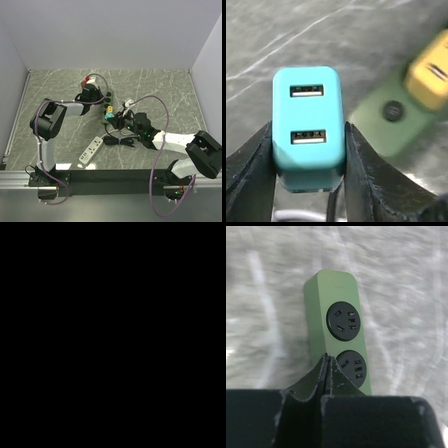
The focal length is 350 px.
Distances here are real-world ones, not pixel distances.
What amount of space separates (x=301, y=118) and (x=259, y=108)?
0.213m

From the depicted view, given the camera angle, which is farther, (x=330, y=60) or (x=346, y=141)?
(x=330, y=60)

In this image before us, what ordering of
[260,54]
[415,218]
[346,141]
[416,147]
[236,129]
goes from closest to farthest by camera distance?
[415,218]
[346,141]
[416,147]
[236,129]
[260,54]

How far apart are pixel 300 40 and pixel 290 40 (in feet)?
0.038

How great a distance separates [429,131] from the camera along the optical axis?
27.5 cm

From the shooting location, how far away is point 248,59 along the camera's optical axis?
0.360 m

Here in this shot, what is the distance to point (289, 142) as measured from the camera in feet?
0.402

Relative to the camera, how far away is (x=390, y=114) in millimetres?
256

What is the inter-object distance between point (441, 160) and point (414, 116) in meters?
0.042

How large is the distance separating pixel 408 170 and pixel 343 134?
0.510 feet

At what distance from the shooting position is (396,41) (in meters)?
0.319

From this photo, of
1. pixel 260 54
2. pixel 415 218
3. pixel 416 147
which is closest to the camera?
pixel 415 218

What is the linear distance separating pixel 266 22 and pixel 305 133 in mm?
279

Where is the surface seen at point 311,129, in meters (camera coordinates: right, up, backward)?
(-0.009, -0.006, -0.124)

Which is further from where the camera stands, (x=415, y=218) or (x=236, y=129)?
(x=236, y=129)

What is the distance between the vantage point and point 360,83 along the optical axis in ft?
1.024

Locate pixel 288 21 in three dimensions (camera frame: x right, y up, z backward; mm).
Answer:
(-52, 95, -368)

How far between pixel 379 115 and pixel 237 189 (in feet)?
0.599

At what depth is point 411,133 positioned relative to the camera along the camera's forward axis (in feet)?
0.815

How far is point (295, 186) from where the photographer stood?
13.4cm

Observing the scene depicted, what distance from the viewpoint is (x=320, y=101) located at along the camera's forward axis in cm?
12.9

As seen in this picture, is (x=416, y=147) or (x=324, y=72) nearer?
(x=324, y=72)

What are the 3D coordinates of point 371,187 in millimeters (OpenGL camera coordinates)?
(8, -18, -85)
